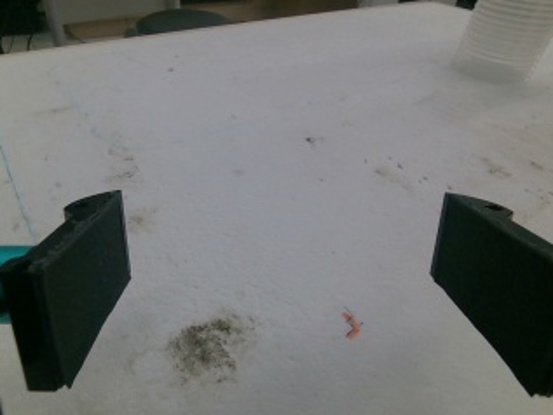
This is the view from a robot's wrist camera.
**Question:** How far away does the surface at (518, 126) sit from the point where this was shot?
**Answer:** I'd say 303 millimetres.

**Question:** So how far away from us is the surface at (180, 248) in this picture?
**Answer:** 168 millimetres or so.

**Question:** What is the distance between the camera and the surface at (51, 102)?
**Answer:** It's roughly 263 millimetres from the lens.

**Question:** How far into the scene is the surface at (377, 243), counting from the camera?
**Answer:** It's roughly 185 millimetres from the lens.

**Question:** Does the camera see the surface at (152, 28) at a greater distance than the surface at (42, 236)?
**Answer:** Yes

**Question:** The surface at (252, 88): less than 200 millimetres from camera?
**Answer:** No

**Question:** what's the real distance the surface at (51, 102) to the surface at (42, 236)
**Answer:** Estimated: 146 millimetres.

